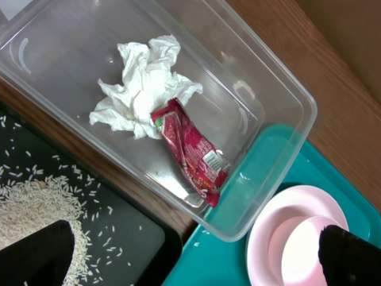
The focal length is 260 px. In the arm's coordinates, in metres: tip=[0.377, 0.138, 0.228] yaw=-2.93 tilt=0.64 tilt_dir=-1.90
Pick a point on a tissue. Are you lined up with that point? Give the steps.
Tissue: at (141, 90)
Going straight down, the gripper lands at: (126, 186)
Gap right in the image ≈ 0.006 m
Gap up in the image ≈ 0.104 m
Image right, in the arm's axes = (cos(yaw), sin(yaw)) = (cos(-2.93), sin(-2.93)) = (-0.978, -0.210)
Image up, in the arm's axes = (-sin(yaw), cos(yaw)) = (0.210, -0.978)
Move = gap right × image right + gap up × image up = 0.006 × (-0.978, -0.210) + 0.104 × (0.210, -0.978) = (0.016, -0.103) m
Goal = tip + move = (0.377, 0.138) + (0.016, -0.103) = (0.393, 0.035) m
Length of the move = √(0.016² + (-0.103)²) = 0.104 m
Lined up (within 0.02 m)? 0.104 ≥ 0.02, so no
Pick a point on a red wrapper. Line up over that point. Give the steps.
Red wrapper: at (190, 149)
Going straight down, the gripper lands at: (126, 186)
Gap right in the image ≈ 0.068 m
Gap up in the image ≈ 0.045 m
Image right, in the arm's axes = (cos(yaw), sin(yaw)) = (cos(-2.93), sin(-2.93)) = (-0.978, -0.210)
Image up, in the arm's axes = (-sin(yaw), cos(yaw)) = (0.210, -0.978)
Move = gap right × image right + gap up × image up = 0.068 × (-0.978, -0.210) + 0.045 × (0.210, -0.978) = (-0.057, -0.058) m
Goal = tip + move = (0.377, 0.138) + (-0.057, -0.058) = (0.320, 0.080) m
Length of the move = √((-0.057)² + (-0.058)²) = 0.081 m
Lined up already (within 0.02 m)? 0.081 ≥ 0.02, so no
